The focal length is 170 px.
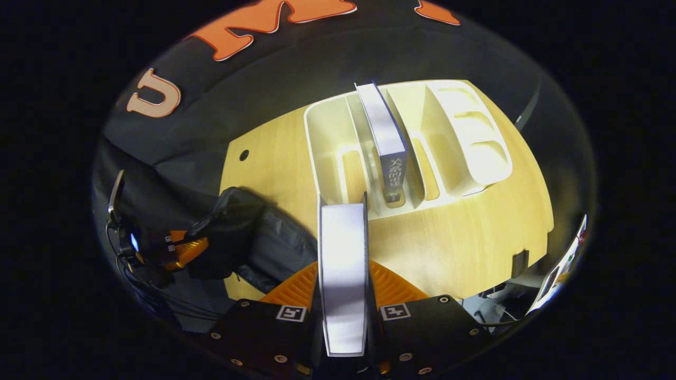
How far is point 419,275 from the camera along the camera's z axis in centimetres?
30.7

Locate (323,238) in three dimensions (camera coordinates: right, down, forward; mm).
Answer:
(-11, 34, 113)

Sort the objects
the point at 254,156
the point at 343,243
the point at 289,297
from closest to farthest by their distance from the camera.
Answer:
the point at 289,297 → the point at 343,243 → the point at 254,156

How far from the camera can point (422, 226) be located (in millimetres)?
336

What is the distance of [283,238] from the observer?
1.323 feet

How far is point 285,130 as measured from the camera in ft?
1.82

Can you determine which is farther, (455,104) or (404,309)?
(455,104)

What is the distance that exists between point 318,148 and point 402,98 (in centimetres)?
20.6

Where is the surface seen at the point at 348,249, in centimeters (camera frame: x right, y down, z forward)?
(0.6, 4.2, 10.7)

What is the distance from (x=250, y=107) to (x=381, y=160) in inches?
22.30

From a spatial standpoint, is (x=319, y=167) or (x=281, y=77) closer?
(x=319, y=167)

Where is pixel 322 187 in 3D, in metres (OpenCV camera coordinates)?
(-0.030, -0.015, 0.298)

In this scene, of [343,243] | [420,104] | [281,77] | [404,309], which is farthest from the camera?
[281,77]

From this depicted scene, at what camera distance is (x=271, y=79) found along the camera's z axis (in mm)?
365

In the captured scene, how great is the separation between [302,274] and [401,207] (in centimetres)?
29.5

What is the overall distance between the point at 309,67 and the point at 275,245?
0.57 m

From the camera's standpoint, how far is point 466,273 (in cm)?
26.8

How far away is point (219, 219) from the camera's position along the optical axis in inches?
11.00

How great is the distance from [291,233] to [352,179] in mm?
215

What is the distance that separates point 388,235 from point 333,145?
0.28 m

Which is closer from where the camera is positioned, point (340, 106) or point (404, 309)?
point (404, 309)

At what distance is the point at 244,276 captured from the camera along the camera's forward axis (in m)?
0.43

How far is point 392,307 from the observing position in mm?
63
